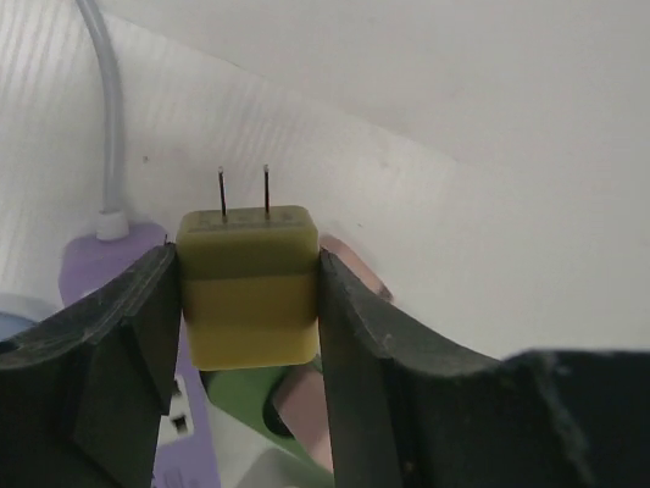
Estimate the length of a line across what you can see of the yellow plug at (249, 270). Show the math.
True size ≈ 4.9 cm
Edge pixels: (244, 207), (257, 367)
Size in the image = sqrt((257 - 244)^2 + (367 - 207)^2) = 161 px
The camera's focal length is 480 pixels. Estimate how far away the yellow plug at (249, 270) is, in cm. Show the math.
Distance from the camera = focal length * true size / size in the image = 480 * 4.9 / 161 = 14.6 cm
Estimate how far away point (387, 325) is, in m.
0.086
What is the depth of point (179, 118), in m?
0.221
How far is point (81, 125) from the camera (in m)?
0.208
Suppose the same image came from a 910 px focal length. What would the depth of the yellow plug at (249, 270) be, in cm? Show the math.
Distance from the camera = focal length * true size / size in the image = 910 * 4.9 / 161 = 27.7 cm
